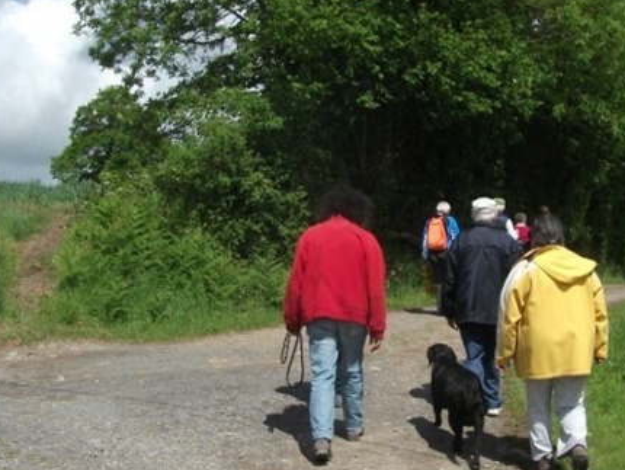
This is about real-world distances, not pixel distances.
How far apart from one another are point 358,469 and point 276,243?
1160cm

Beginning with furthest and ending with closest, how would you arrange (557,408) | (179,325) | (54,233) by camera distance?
(54,233) > (179,325) > (557,408)

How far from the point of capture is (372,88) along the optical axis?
20.6 meters

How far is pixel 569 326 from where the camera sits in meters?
7.06

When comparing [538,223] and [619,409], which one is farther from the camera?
[619,409]

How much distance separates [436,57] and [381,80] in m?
1.19

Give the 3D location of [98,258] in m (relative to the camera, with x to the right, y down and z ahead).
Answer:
(-3.18, 0.35, 15.93)

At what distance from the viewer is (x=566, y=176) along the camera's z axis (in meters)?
29.9

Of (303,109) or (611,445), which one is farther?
(303,109)

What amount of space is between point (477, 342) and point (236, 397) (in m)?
2.26

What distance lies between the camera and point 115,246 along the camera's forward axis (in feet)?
53.7

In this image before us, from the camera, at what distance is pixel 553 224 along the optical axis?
7522 millimetres

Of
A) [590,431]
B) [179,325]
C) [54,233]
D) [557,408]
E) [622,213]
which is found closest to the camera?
[557,408]

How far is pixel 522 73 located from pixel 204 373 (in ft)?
39.6

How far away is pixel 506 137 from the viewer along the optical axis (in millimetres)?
24775

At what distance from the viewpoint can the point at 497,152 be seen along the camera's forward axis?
25073 mm

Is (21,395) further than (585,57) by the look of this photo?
No

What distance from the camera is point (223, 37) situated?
2121 cm

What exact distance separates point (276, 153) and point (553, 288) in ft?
40.9

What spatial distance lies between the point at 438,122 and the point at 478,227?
47.5ft

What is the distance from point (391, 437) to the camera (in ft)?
26.9

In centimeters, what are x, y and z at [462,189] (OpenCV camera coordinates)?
(357, -107, 2467)

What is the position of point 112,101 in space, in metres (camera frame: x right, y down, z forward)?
(-4.01, -2.69, 21.48)
